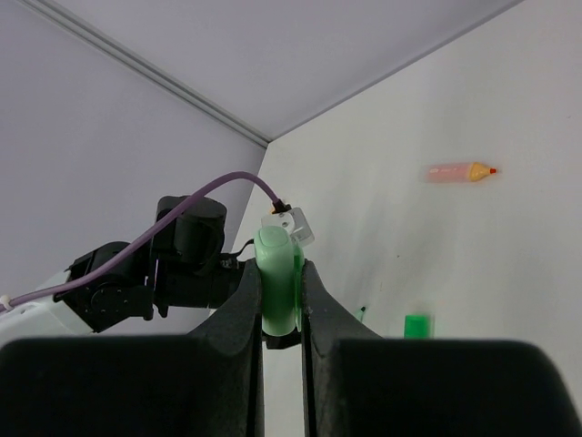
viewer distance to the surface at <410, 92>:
22.9 inches
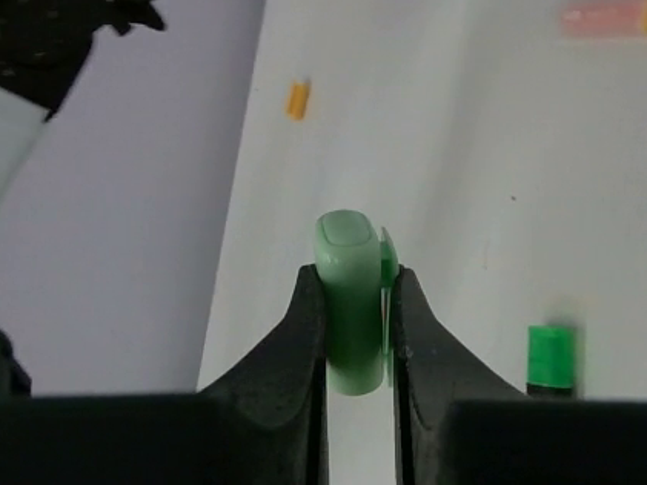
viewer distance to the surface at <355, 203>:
21.9 inches
